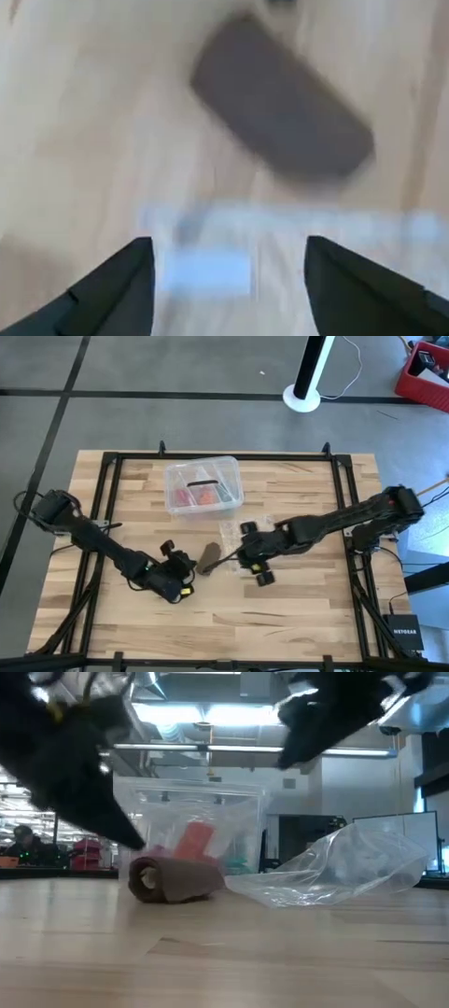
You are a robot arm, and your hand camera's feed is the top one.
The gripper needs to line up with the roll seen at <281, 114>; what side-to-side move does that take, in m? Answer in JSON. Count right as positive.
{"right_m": 0.046}
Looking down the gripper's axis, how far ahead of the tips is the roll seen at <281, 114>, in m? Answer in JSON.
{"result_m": 0.167}
